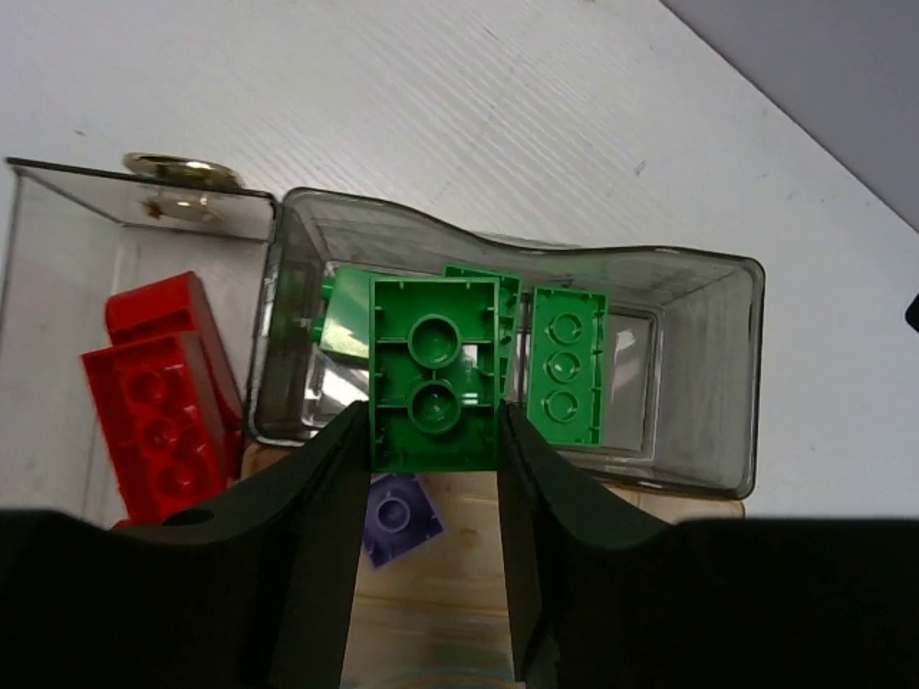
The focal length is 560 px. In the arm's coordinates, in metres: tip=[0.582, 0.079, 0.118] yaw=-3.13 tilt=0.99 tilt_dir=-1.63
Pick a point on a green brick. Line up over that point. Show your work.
Green brick: at (435, 398)
Where the gripper would land: (436, 415)
Gap right in the image ≈ -0.001 m
Gap up in the image ≈ 0.004 m
Image right, in the arm's axes = (cos(yaw), sin(yaw)) = (cos(-3.13), sin(-3.13)) = (-1.000, -0.012)
Image up, in the arm's axes = (-sin(yaw), cos(yaw)) = (0.012, -1.000)
Move = gap right × image right + gap up × image up = -0.001 × (-1.000, -0.012) + 0.004 × (0.012, -1.000) = (0.001, -0.004) m
New position = tip + move = (0.582, 0.079) + (0.001, -0.004) = (0.583, 0.075) m
Distance to move = √(0.001² + (-0.004)²) = 0.004 m
Lined up before the move (within 0.02 m)? 0.004 < 0.02, so yes
